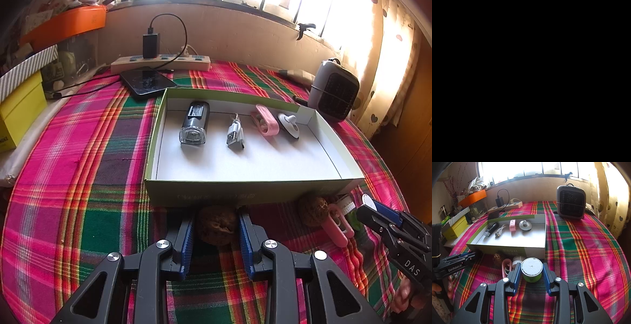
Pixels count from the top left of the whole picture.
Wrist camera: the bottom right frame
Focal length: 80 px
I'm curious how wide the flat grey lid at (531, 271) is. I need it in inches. 1.3
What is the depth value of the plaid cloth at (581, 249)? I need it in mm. 162
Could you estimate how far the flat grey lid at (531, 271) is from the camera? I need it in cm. 10.9
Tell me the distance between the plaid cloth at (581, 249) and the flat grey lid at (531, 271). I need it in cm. 13.9
